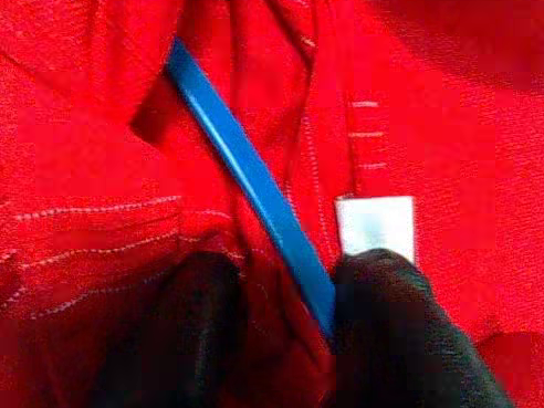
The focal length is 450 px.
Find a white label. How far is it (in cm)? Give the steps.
Location: (372, 222)
Endpoints: (340, 229), (414, 229)
Span in pixels = 414 - 340 = 74 px
Actual span ≈ 1.7 cm
Distance = focal length × actual span / span in pixels = 450 × 1.7 / 74 = 10.3 cm
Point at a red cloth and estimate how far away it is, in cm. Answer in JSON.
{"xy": [56, 175], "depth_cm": 7.2}
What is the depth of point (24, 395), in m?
0.076
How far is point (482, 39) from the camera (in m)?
0.102
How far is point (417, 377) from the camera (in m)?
0.061
